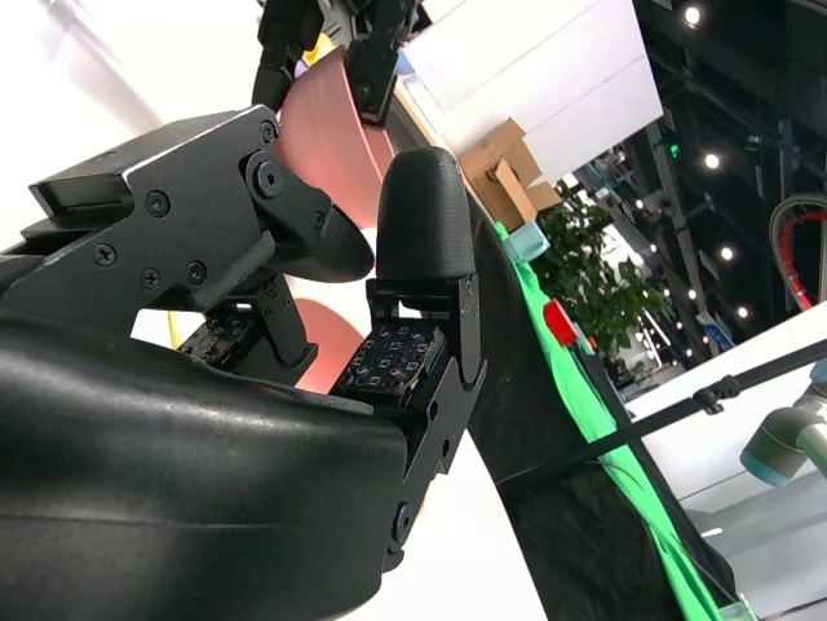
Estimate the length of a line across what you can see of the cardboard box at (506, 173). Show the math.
Physical span ≈ 44.0 cm
Edge pixels: (484, 137), (534, 218)
Span in pixels = sqrt((534 - 484)^2 + (218 - 137)^2) = 95 px
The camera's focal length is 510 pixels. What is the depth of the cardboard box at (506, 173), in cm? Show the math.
Distance = focal length * physical span / span in pixels = 510 * 44.0 / 95 = 236.2 cm
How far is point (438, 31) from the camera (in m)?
2.09
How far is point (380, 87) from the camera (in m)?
0.32
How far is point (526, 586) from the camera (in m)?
0.49
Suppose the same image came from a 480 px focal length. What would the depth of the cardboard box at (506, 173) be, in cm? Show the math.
Distance = focal length * physical span / span in pixels = 480 * 44.0 / 95 = 222.3 cm
